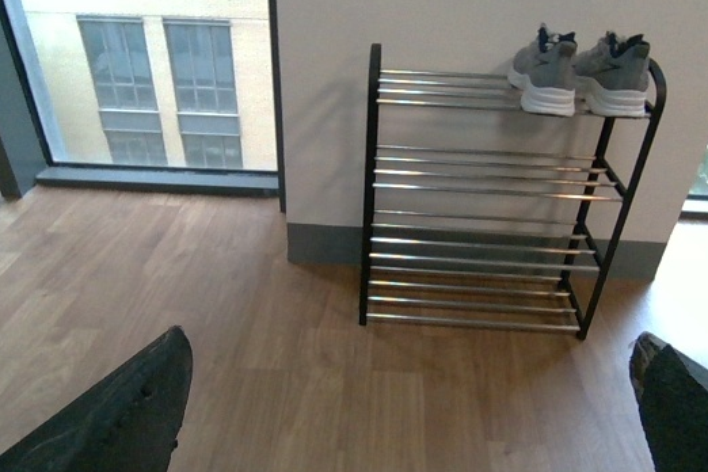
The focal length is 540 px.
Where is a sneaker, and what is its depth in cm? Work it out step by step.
Location: (540, 72)
Edges: (540, 112), (542, 24)
Apparent size = sqrt((542 - 540)**2 + (112 - 24)**2) = 88 px
Physical size ~ 13.7 cm
Distance from the camera = focal length * physical size / apparent size = 540 * 13.7 / 88 = 84.1 cm
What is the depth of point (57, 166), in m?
1.767
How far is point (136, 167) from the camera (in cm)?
175.3
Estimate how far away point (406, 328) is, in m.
1.071
